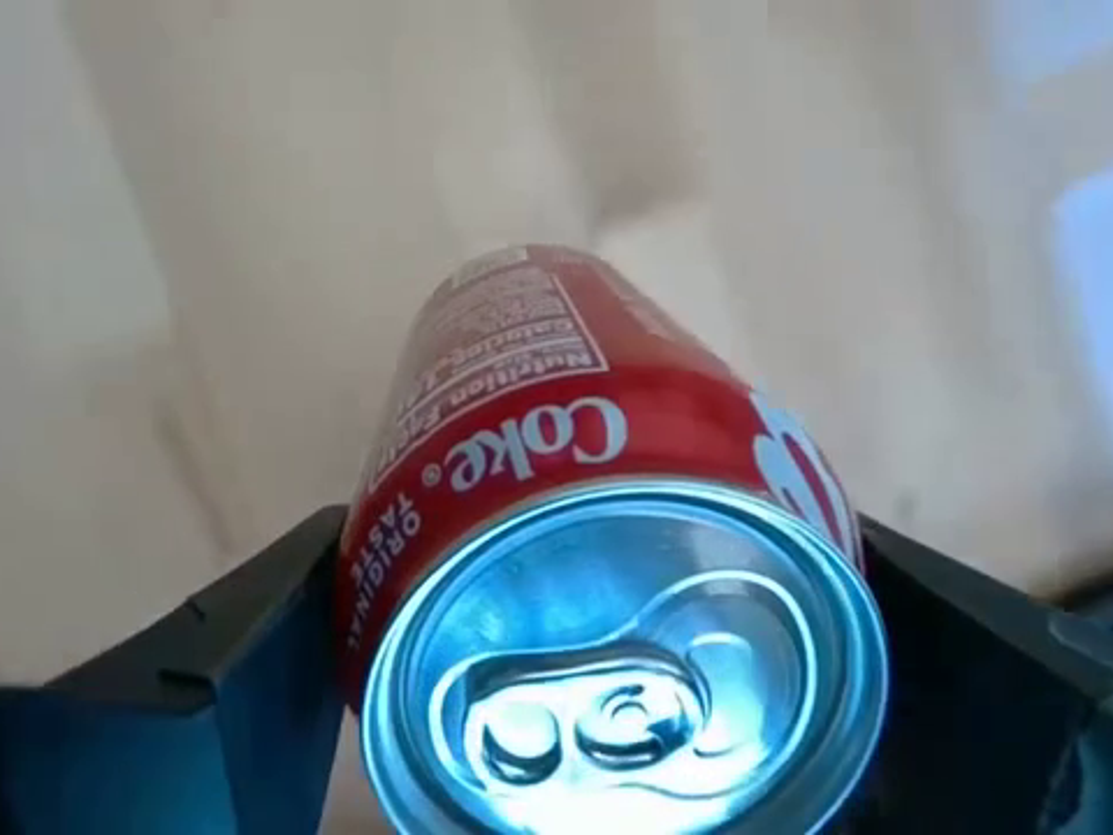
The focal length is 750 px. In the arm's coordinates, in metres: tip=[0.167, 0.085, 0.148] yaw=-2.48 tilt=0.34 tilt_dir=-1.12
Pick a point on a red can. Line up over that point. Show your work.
Red can: pixel (615, 627)
Spot straight below the gripper: (617, 547)
Offset right in the image ~ -0.005 m
Offset up in the image ~ -0.002 m
Image right, in the arm's axes = (cos(yaw), sin(yaw)) = (cos(-2.48), sin(-2.48)) = (-0.789, -0.614)
Image up, in the arm's axes = (-sin(yaw), cos(yaw)) = (0.614, -0.789)
Move = offset right * image right + offset up * image up = -0.005 * (-0.789, -0.614) + (-0.002) * (0.614, -0.789) = (0.003, 0.005) m
Target = tip + move = (0.167, 0.085) + (0.003, 0.005) = (0.170, 0.090) m
Distance to move = sqrt(0.003**2 + 0.005**2) = 0.006 m
Lined up before moving (within 0.02 m)? 0.006 < 0.02, so yes
